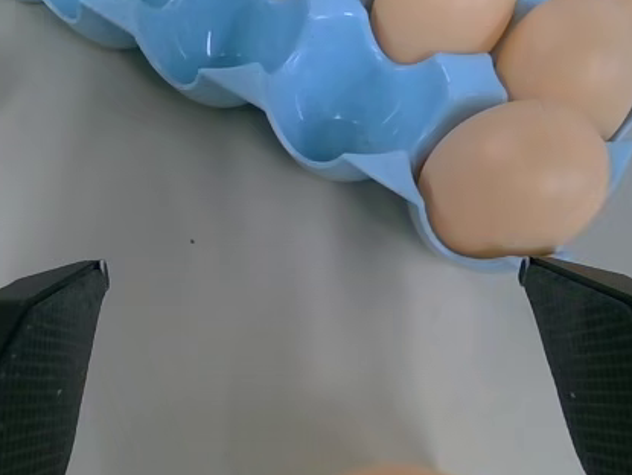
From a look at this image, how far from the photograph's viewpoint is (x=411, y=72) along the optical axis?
181 millimetres

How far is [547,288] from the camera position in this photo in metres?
0.098

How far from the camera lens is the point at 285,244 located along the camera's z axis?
0.172 meters

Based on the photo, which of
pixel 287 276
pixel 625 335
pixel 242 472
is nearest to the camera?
pixel 625 335

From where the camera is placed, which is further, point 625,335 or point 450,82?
point 450,82

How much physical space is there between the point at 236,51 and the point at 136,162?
4.9 centimetres

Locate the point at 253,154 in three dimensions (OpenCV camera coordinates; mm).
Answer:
(-20, -26, 191)

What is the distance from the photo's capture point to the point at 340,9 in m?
0.183

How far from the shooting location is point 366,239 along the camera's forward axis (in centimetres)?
17.7

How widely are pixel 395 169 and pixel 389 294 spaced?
0.036m

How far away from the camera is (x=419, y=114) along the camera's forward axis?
6.90 inches

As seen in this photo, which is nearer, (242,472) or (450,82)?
(242,472)

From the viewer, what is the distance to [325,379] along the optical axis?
5.94 inches

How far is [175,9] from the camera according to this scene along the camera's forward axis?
187 millimetres

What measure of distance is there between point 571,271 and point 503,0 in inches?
4.76

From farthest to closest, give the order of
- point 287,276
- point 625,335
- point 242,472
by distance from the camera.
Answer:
point 287,276
point 242,472
point 625,335

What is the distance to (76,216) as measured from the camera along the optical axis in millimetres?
169

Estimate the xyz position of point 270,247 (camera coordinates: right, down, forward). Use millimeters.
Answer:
(-13, 3, 171)

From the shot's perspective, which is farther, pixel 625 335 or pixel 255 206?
pixel 255 206

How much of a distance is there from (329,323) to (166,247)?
0.050m

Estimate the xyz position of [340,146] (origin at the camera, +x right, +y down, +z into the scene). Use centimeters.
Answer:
(0.7, -2.8, 18.4)

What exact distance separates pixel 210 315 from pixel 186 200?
39 mm

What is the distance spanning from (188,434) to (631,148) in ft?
0.475
